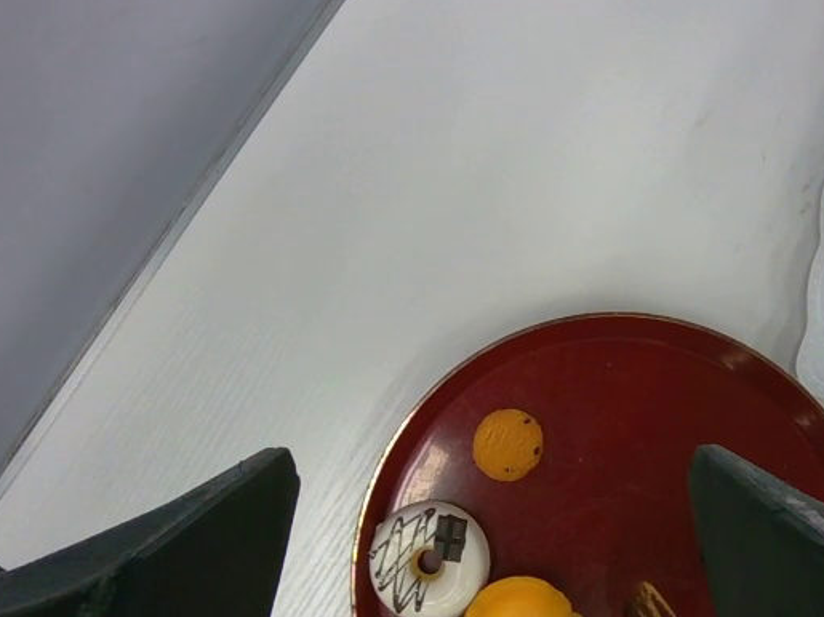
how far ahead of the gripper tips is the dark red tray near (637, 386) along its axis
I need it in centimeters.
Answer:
about 18.2 cm
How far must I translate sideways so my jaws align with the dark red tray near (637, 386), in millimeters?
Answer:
right 86 mm
